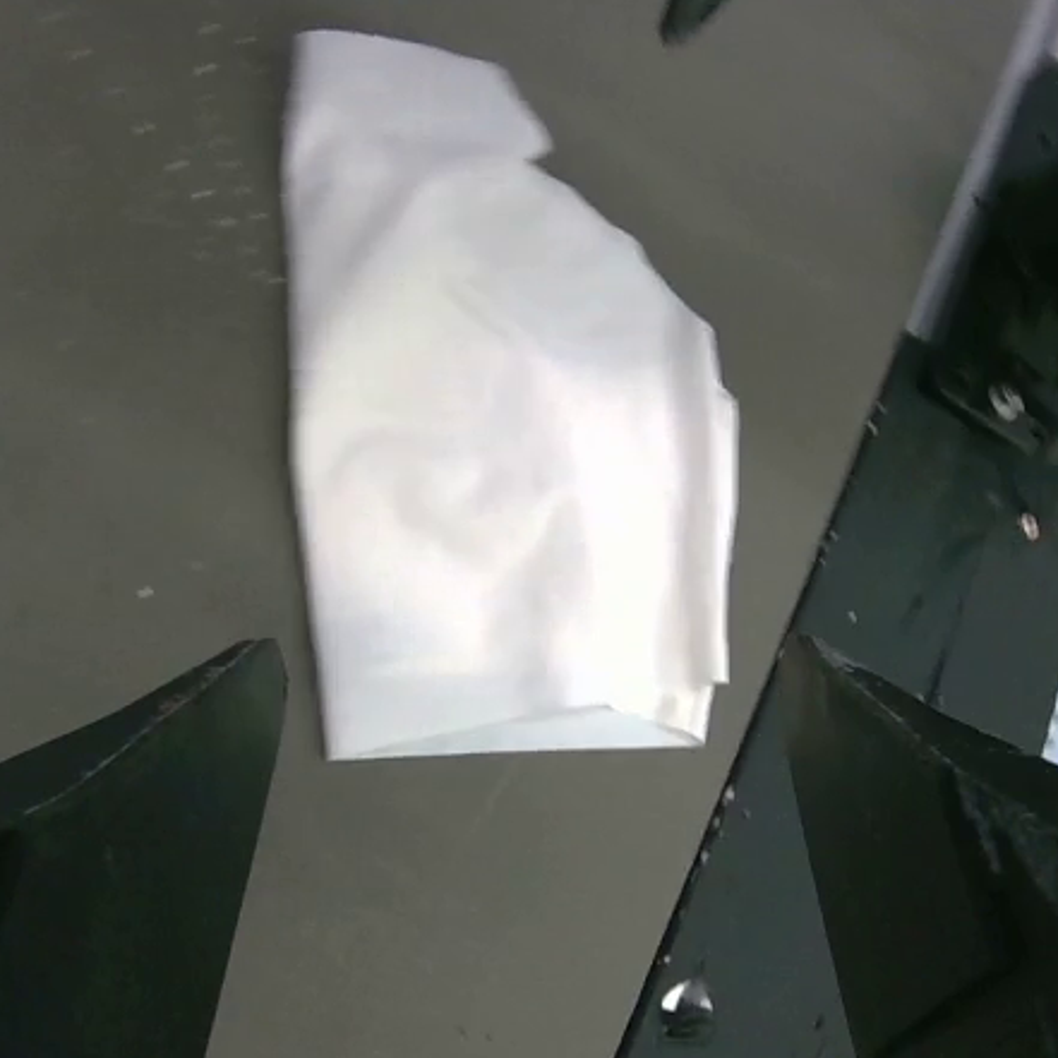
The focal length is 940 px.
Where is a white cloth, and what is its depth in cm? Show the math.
Location: (517, 421)
Edge pixels: (502, 74), (524, 750)
Apparent size = sqrt((524 - 502)^2 + (750 - 74)^2) = 676 px
Actual size ≈ 22.9 cm
Distance = focal length * actual size / apparent size = 940 * 22.9 / 676 = 31.8 cm
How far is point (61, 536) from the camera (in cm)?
26.5
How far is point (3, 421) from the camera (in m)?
0.266
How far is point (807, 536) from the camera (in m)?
0.347
